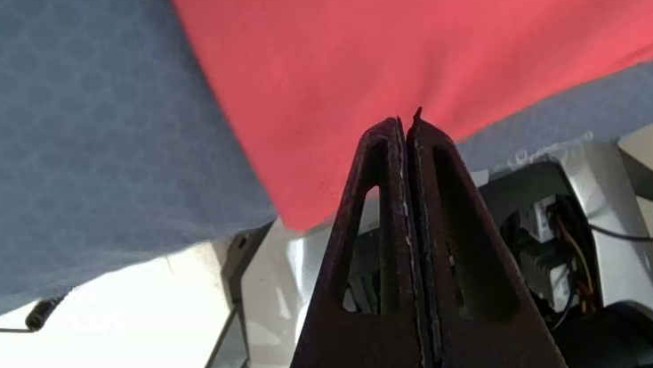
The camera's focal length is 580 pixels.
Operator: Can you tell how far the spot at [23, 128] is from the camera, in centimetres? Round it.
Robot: 15 centimetres.
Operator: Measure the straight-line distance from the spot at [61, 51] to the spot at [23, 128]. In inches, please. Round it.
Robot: 1 inch.
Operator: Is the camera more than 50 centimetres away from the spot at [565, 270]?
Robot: Yes.
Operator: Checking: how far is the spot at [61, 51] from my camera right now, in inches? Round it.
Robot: 6 inches.
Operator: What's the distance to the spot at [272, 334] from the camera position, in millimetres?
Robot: 584 millimetres.
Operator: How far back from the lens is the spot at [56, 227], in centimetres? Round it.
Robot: 18 centimetres.
